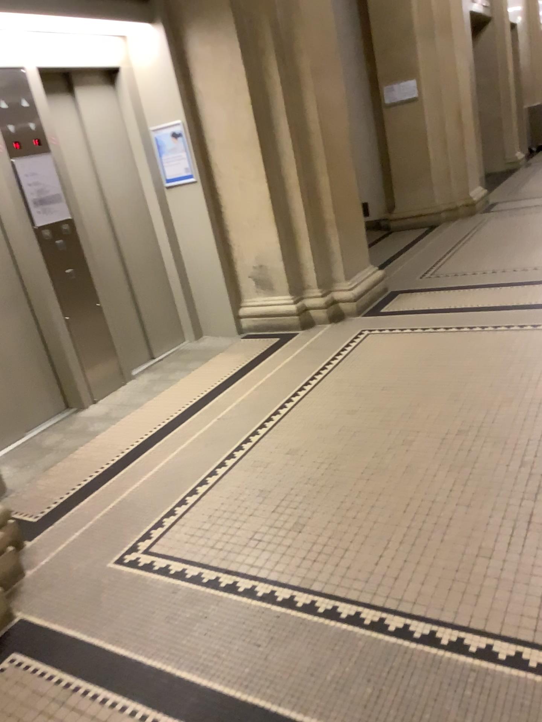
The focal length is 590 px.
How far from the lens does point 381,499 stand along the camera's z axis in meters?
2.40

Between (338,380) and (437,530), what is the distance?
1.56 metres

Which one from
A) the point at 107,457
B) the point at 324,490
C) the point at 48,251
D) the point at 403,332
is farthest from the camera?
the point at 403,332

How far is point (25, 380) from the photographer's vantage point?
3.91 m

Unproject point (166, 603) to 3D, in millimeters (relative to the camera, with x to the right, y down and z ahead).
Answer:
(-362, 881, 2090)

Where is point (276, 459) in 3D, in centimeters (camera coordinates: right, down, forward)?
(3, 52, 289)

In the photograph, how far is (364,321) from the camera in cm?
459

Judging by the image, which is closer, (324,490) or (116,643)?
(116,643)

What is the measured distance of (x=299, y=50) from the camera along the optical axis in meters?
4.38

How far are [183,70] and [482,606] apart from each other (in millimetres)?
4152

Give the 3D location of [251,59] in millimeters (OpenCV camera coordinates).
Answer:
(-132, -2118, 4281)

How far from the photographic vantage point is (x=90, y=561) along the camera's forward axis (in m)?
2.41

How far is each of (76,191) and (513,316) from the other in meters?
3.16

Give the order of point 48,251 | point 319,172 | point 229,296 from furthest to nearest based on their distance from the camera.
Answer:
point 229,296, point 319,172, point 48,251

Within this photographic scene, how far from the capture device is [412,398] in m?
3.19

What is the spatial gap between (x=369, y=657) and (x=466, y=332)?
8.71 feet

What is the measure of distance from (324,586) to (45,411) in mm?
2663

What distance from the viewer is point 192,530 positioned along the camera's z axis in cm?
248

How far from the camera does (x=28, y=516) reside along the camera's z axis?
2.88 m

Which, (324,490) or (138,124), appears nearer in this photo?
(324,490)

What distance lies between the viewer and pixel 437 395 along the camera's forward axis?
3.16 m

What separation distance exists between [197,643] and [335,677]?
47 cm
